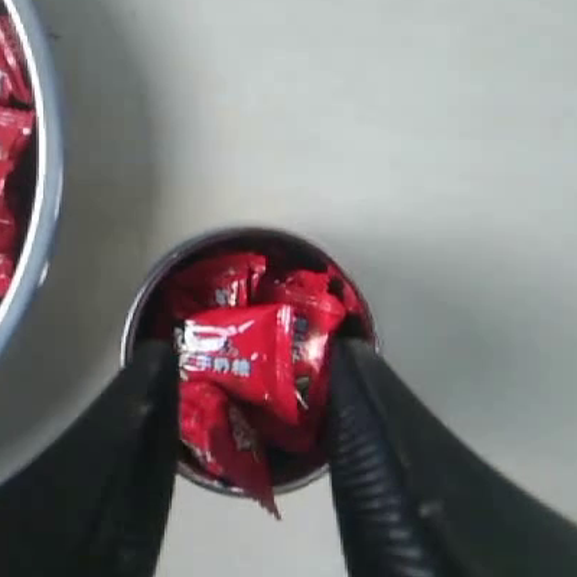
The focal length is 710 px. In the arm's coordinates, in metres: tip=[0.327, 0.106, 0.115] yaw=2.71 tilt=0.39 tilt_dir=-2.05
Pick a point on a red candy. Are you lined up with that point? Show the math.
Red candy: at (215, 430)
Where the gripper would land: (249, 335)
Error right in the image ≈ -0.008 m
Error up in the image ≈ -0.021 m
Image right, in the arm's axes = (cos(yaw), sin(yaw)) = (cos(2.71), sin(2.71)) = (-0.908, 0.418)
Image up, in the arm's axes = (-sin(yaw), cos(yaw)) = (-0.418, -0.908)
Move = error right * image right + error up * image up = -0.008 * (-0.908, 0.418) + (-0.021) * (-0.418, -0.908) = (0.016, 0.016) m
Goal = tip + move = (0.327, 0.106) + (0.016, 0.016) = (0.343, 0.122) m
Length of the move = sqrt(0.016^2 + 0.016^2) = 0.023 m
Lined up (within 0.02 m)? 0.023 >= 0.02, so no
